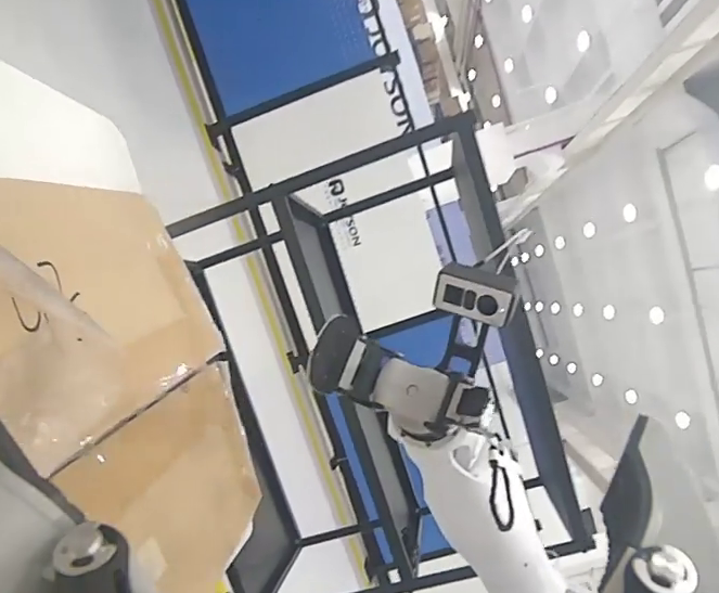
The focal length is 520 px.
Prompt: At what distance from the camera does the spot at [399, 241] appear? Reply in plain English.
Response: The camera's distance to the spot at [399, 241] comes out to 10.4 feet.

Prompt: How much distance separates the camera from the spot at [647, 249]? Reply in plain English.
Response: From the lens, the spot at [647, 249] is about 17.1 feet away.

Prompt: If I'm looking through this camera, how far away is the spot at [253, 177]? Reply in plain English.
Response: The distance between the lens and the spot at [253, 177] is 10.8 feet.

Prompt: please estimate depth for the spot at [534, 173]
Reply in plain English.
Response: The spot at [534, 173] sits 19.0 feet from the camera.

Prompt: Length of the straight line joining the spot at [399, 241] and the spot at [204, 189]? Reply in plain English.
Response: The segment joining the spot at [399, 241] and the spot at [204, 189] has a length of 3.7 feet.

Prompt: What is the depth value of the spot at [204, 189]? Reply in plain English.
Response: The spot at [204, 189] sits 9.7 feet from the camera.

Prompt: Please tell me the depth of the spot at [193, 565] as seen from the camera. Reply in plain English.
Response: The z-distance from the camera to the spot at [193, 565] is 0.9 feet.

